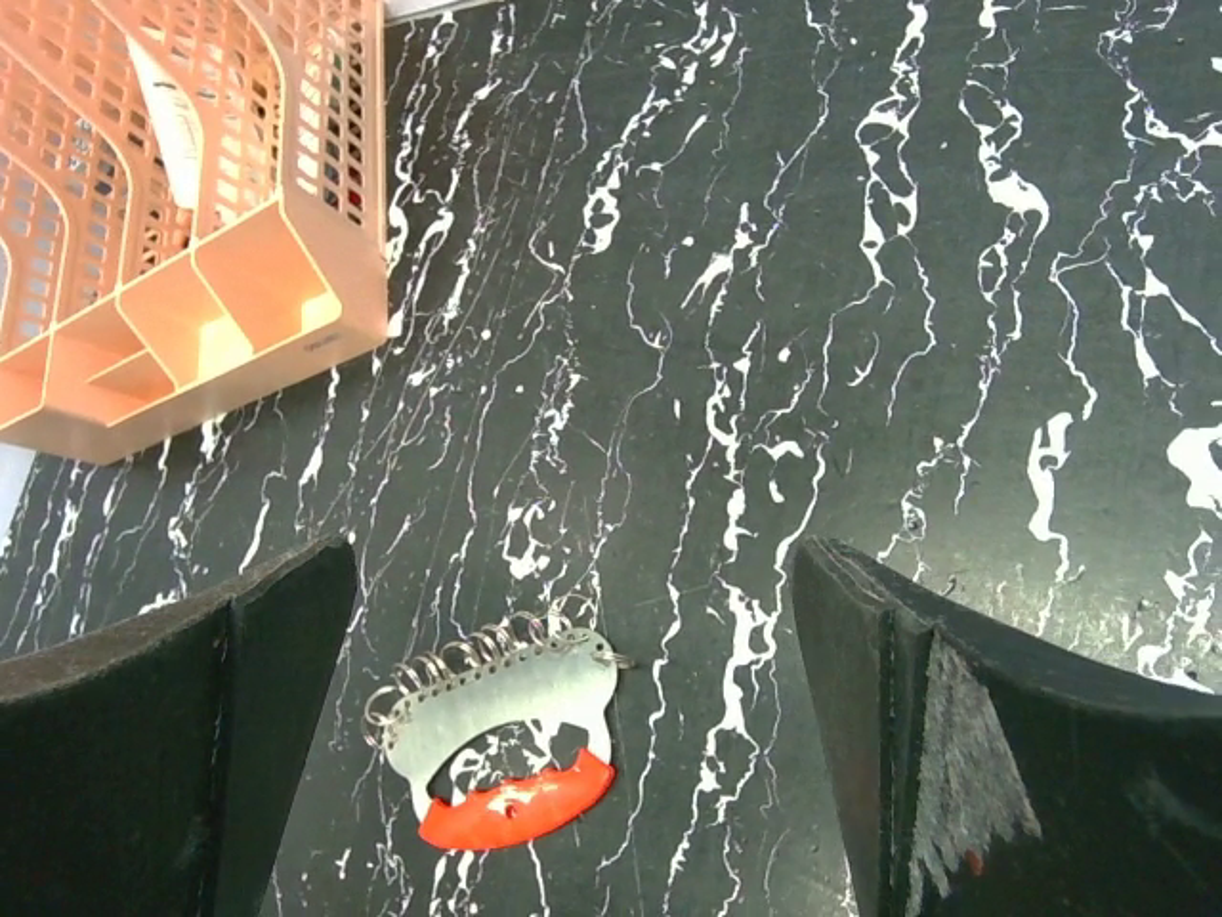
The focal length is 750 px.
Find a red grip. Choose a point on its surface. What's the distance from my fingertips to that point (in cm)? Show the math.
Where the fingertips would meet: at (571, 550), depth: about 14.9 cm
Red grip: at (516, 812), depth: about 36.6 cm
Ahead = object depth - fingertip depth = 36.6 - 14.9 = 21.7 cm
Right of the fingertips: about -3.9 cm
Down from the fingertips: about 15.3 cm
Straight-line distance = sqrt(ahead^2 + right^2 + down^2) = sqrt(21.7^2 + (-3.9)^2 + 15.3^2) = 26.8 cm
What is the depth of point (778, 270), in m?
0.38
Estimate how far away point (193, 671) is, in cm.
8.6
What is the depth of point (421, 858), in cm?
39.0
